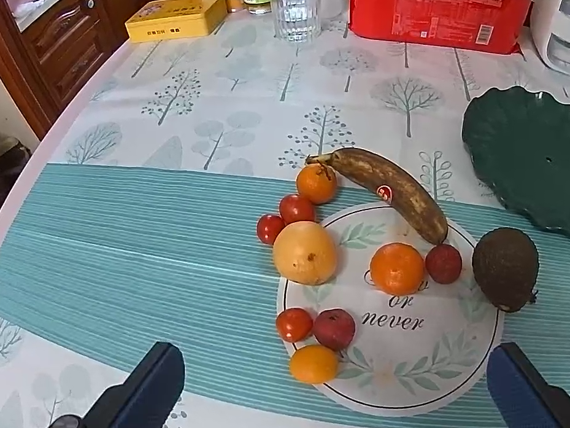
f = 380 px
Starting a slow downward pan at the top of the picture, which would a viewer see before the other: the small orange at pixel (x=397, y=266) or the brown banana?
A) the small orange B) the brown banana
B

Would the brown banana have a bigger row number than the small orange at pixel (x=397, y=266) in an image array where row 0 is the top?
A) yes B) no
B

